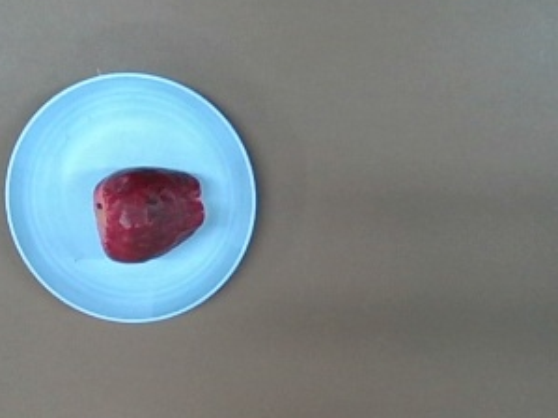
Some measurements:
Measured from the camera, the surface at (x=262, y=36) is 58.5 cm away.
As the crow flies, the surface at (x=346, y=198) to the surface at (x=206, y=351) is 17.6 cm.
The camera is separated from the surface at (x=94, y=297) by 58.6 cm.
